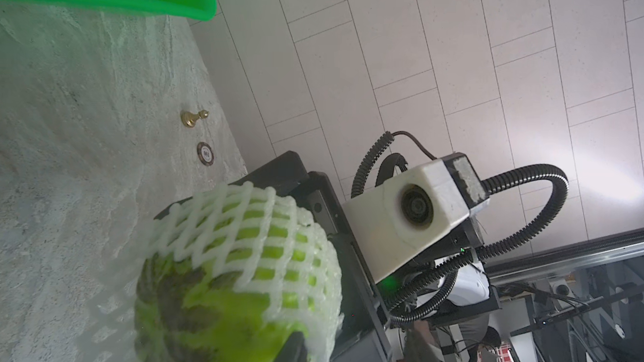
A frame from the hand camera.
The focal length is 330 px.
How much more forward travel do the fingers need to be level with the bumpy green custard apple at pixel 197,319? Estimated 0.7cm.
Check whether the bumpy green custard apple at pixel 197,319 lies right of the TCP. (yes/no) No
